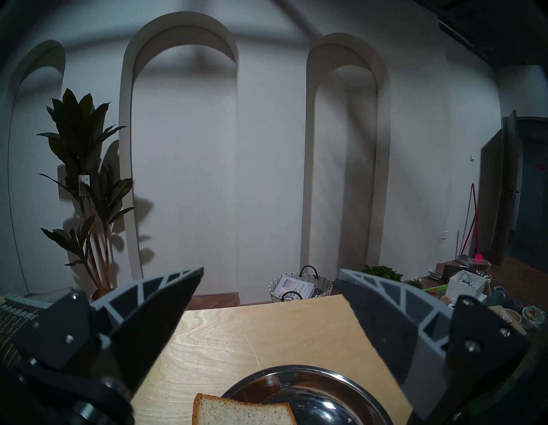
Measured from the camera, the farther of the spot at (324, 366) and the steel dish at (325, 386) is the spot at (324, 366).
Of the spot at (369, 252) and the spot at (67, 172), the camera is farther from the spot at (369, 252).
Out of the spot at (461, 94) and the spot at (186, 366), the one further from the camera is the spot at (461, 94).
The actual distance between the spot at (67, 172) and the steel dish at (325, 386) is close to 155 centimeters.
The distance from the spot at (292, 229) to the spot at (461, 94) is 277 centimeters.
